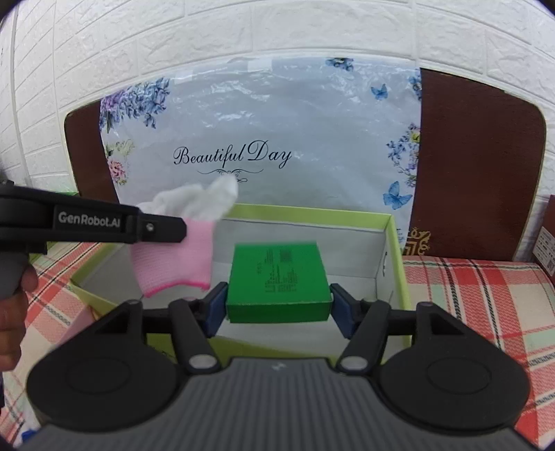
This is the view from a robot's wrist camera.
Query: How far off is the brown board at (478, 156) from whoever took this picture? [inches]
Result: 9.4 in.
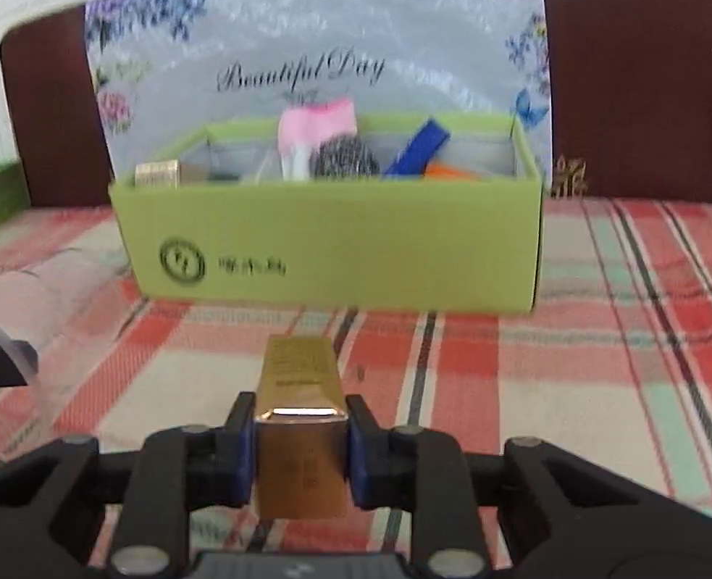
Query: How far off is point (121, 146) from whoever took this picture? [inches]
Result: 22.1 in.
